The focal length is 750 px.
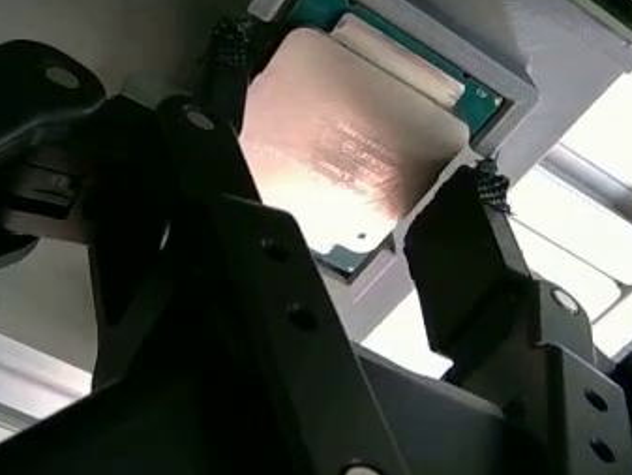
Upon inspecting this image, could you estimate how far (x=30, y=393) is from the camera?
223 mm

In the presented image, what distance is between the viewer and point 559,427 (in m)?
0.087

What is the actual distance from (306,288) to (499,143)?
8.1 cm

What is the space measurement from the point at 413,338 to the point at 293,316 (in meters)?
0.132

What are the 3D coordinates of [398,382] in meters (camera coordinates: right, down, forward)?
(0.010, 0.017, 0.088)

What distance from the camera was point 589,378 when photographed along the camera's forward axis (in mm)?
99

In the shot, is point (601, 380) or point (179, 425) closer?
point (179, 425)

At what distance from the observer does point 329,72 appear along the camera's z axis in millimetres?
139

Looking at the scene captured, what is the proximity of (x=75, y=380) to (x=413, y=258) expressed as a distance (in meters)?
0.119

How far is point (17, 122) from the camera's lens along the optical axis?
9.2cm

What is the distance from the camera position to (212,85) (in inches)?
4.84

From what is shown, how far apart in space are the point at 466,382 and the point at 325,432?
54mm

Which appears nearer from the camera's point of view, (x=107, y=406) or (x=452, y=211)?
(x=107, y=406)

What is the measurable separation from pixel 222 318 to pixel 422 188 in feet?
0.272

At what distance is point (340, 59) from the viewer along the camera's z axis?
0.138m

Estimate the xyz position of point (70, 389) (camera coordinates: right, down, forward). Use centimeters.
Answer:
(-7.3, 4.5, 22.2)

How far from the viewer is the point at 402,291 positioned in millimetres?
190

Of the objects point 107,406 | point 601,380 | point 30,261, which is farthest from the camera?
point 30,261

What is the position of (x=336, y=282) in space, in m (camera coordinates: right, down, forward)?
(0.005, 0.010, 0.171)

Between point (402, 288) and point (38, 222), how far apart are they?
10.3 centimetres

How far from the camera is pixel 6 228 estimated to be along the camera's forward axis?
0.108m

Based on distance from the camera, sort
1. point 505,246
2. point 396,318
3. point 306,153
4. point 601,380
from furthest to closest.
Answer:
point 396,318, point 306,153, point 505,246, point 601,380

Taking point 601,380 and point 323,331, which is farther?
point 601,380
